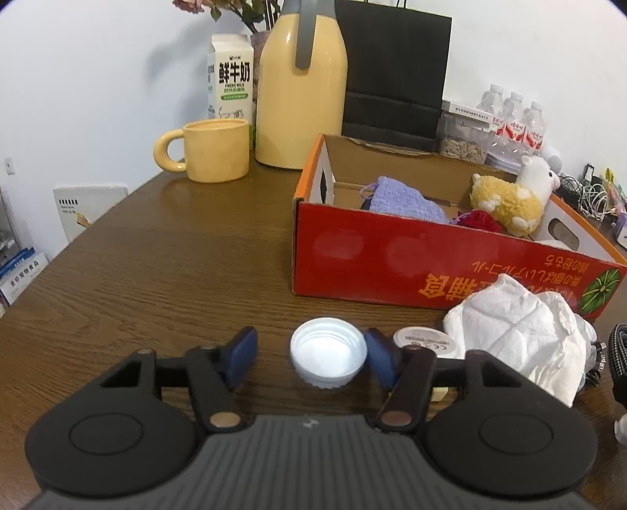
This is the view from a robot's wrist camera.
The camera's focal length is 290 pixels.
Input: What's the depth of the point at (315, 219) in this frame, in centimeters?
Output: 16.6 centimeters.
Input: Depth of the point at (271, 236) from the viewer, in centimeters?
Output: 27.0 centimeters.
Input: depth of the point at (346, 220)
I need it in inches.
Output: 6.4 inches.
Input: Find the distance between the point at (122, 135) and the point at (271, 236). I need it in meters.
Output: 0.735 meters.
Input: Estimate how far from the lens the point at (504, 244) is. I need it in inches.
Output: 6.3 inches.
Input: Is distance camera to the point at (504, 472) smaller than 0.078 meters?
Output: Yes.
